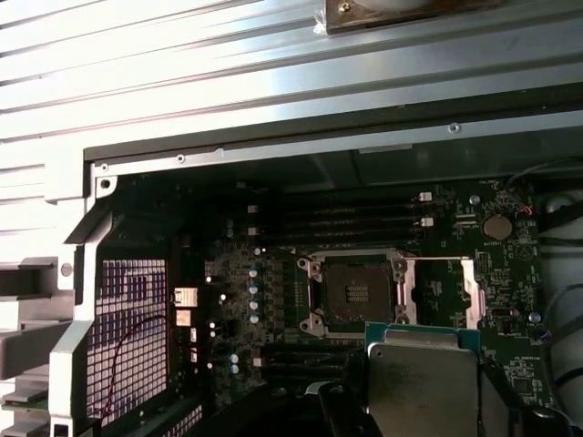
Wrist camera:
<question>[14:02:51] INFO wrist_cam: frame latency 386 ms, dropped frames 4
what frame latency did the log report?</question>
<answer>386 ms</answer>
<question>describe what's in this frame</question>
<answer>A gripper holds a square metal-topped chip with a green edge over an open computer case, where a motherboard with an empty CPU socket is visible.</answer>
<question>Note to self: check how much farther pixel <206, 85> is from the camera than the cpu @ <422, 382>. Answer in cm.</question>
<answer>19.2</answer>
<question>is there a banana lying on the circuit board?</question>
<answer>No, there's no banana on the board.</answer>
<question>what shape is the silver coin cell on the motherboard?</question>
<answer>round, like a disc</answer>
